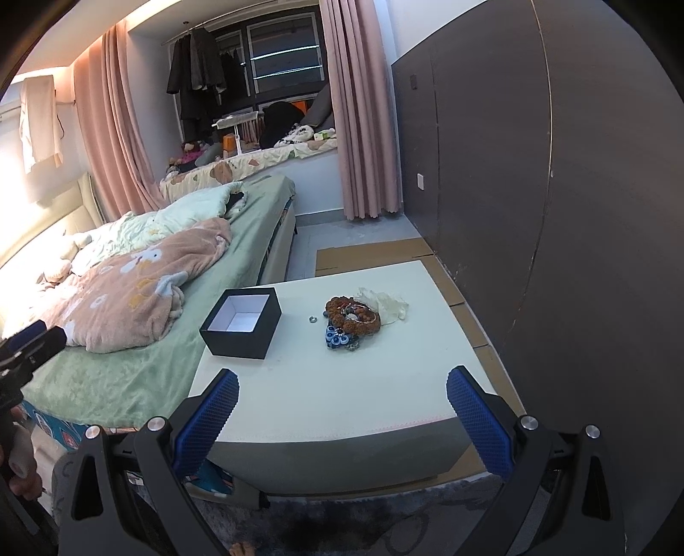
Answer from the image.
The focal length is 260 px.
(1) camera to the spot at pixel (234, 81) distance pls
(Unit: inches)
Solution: about 76.8in
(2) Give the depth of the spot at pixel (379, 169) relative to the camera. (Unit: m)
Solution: about 1.717m
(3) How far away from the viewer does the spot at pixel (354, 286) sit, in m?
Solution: about 0.533m
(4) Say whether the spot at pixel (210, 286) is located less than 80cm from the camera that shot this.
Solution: yep
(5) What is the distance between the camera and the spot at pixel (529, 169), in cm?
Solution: about 52.2cm
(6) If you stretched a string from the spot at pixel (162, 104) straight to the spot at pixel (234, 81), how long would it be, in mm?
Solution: about 813mm
